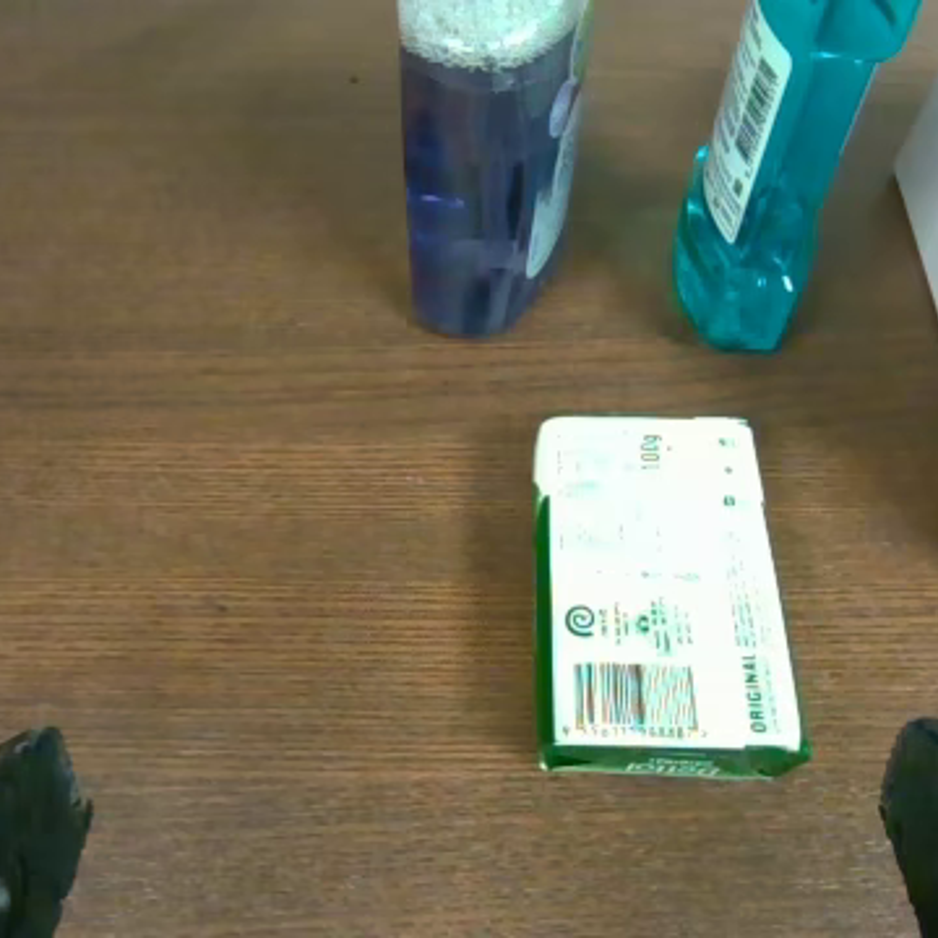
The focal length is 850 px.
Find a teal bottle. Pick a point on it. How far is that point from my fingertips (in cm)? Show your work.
Where the fingertips would meet: pixel (488, 770), depth ≈ 9.5 cm
Teal bottle: pixel (816, 42), depth ≈ 19.6 cm
Forward = object depth − fingertip depth = 19.6 − 9.5 = 10.1 cm
Right of the fingertips ≈ 7.6 cm
Down from the fingertips ≈ -13.4 cm
Distance = √(forward² + right² + down²) = √(10.1² + 7.6² + (-13.4)²) = 18.4 cm
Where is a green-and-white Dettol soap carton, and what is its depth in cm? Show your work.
Position in the image: (665, 681)
Opposite edges: (539, 598), (779, 595)
Size in the image = √((779 − 539)² + (598 − 595)²) = 240 px
Actual size ≈ 5.5 cm
Depth = focal length × actual size / size in the image = 850 × 5.5 / 240 = 19.5 cm
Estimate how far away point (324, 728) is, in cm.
20.0
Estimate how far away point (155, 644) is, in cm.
21.1
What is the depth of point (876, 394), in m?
0.263
